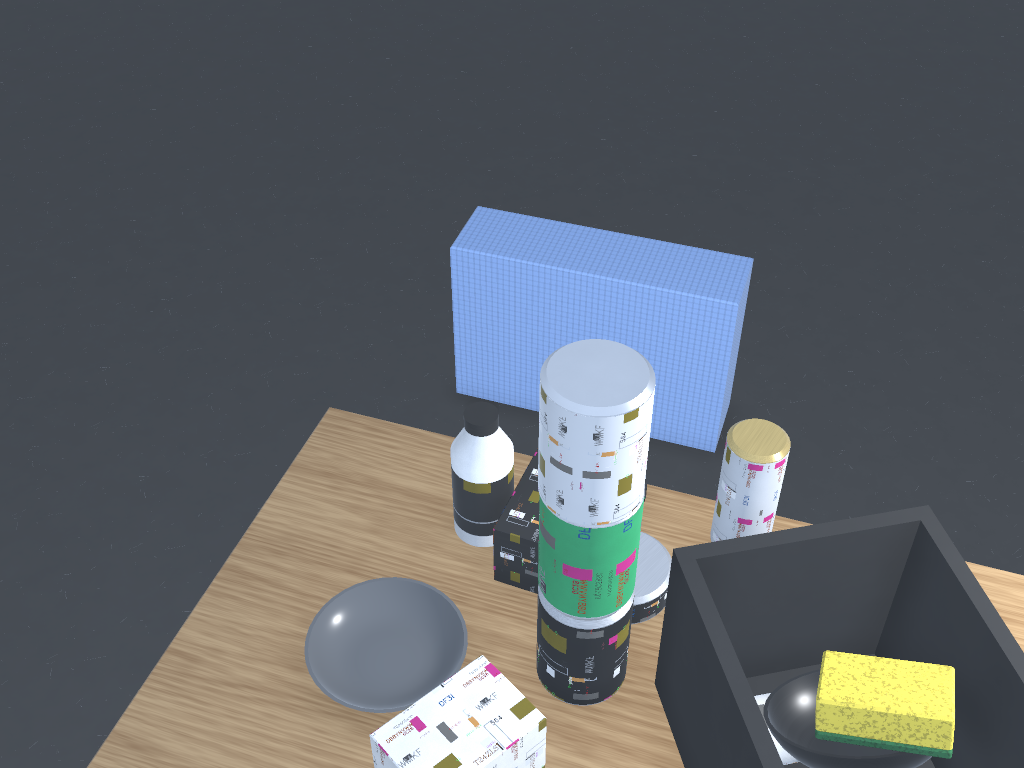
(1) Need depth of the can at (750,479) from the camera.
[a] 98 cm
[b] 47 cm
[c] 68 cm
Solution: a
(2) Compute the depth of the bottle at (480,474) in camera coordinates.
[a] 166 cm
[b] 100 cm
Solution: b
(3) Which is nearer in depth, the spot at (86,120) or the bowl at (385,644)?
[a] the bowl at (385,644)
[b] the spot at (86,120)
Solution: a
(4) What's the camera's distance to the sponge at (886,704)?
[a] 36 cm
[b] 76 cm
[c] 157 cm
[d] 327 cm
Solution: b
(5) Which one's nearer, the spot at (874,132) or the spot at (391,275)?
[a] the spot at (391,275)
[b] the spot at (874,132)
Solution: a
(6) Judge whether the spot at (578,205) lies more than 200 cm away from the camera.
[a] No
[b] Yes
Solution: b
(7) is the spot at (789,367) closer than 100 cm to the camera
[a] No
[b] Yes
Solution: a
